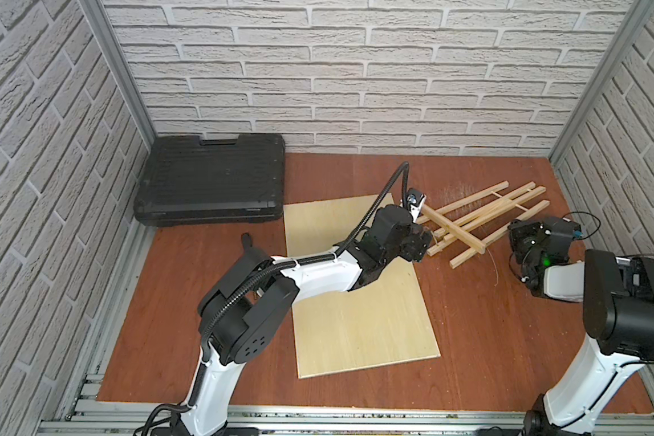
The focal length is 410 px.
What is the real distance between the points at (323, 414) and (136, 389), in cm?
37.5
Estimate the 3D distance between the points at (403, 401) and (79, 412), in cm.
64.5
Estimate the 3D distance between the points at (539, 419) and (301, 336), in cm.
46.3
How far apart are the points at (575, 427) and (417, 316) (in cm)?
35.3
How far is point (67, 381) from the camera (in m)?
0.862
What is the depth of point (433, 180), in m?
1.185
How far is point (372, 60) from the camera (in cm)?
102.9
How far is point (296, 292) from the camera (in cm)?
52.8
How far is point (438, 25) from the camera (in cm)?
95.6
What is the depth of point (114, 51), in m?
0.974
